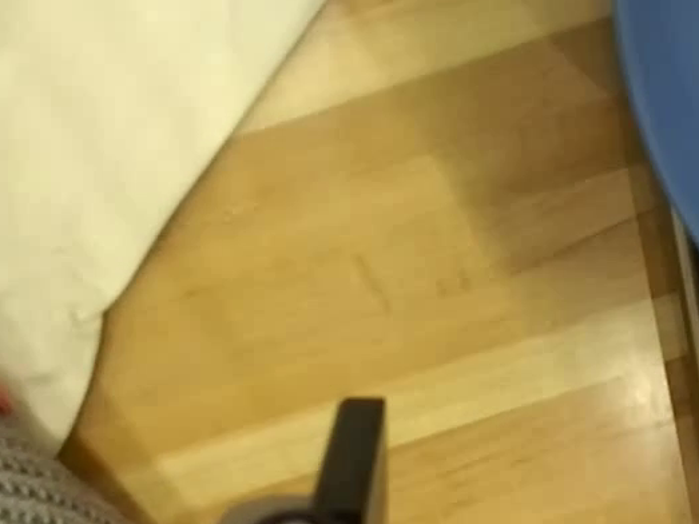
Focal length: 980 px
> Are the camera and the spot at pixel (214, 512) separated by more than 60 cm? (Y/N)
N.
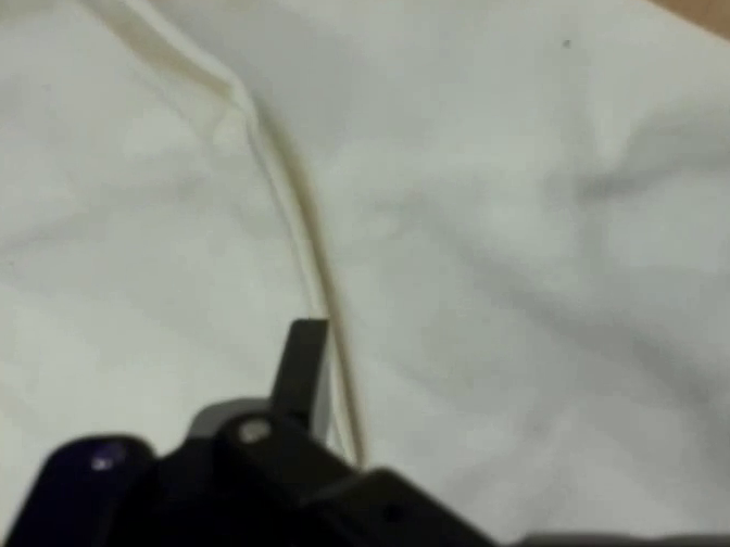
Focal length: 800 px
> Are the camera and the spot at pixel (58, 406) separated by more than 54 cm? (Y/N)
N.
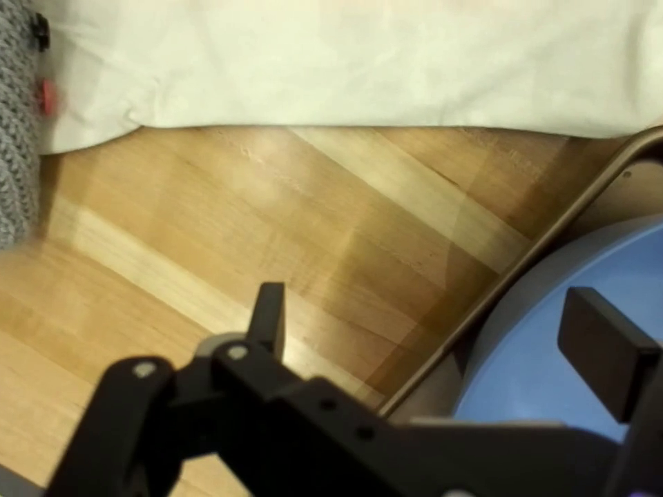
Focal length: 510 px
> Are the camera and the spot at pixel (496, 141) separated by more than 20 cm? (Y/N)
Y.
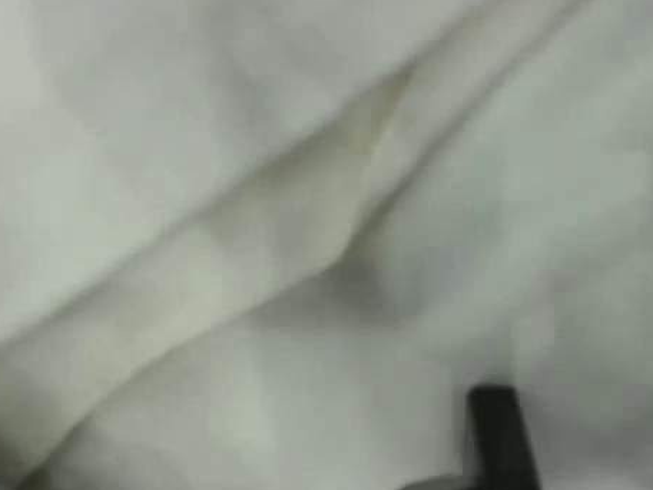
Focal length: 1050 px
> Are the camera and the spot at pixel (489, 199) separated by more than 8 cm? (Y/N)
Y.
